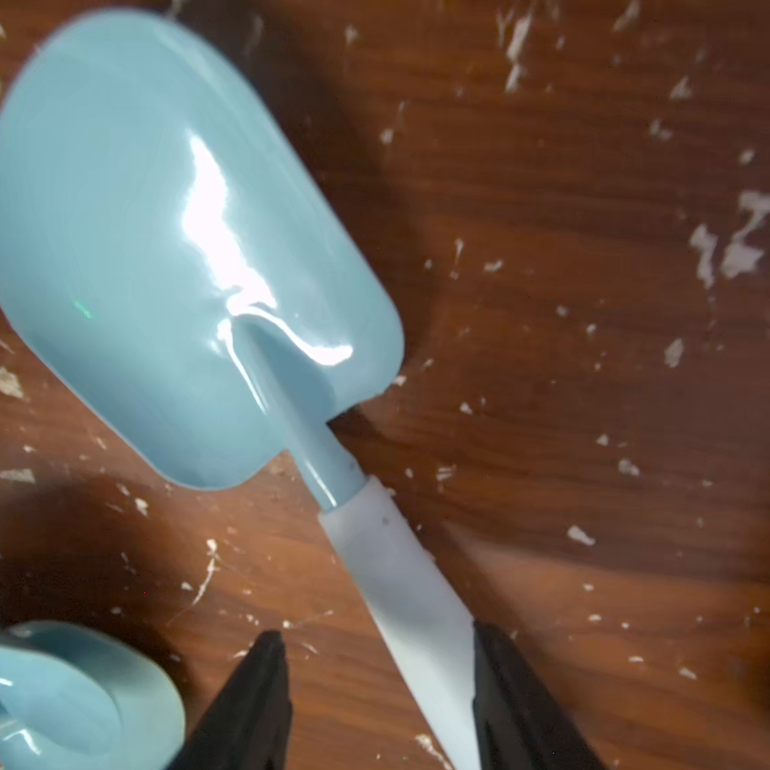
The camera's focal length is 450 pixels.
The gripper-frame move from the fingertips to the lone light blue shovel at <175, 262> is 0.046 m left, 0.068 m up and 0.045 m forward.
